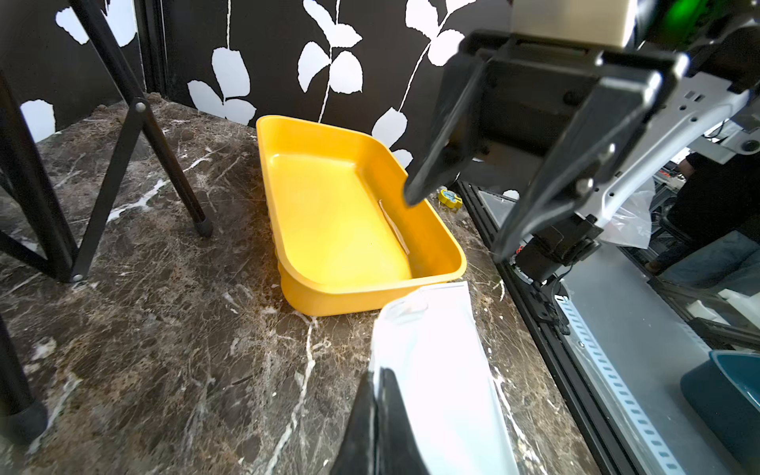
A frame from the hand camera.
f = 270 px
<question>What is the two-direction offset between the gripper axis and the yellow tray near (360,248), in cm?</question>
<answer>Left 2.0 cm / down 12.0 cm.</answer>
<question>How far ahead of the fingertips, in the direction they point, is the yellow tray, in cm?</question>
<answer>29.2 cm.</answer>
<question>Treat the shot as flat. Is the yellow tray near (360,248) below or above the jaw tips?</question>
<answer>Above.</answer>
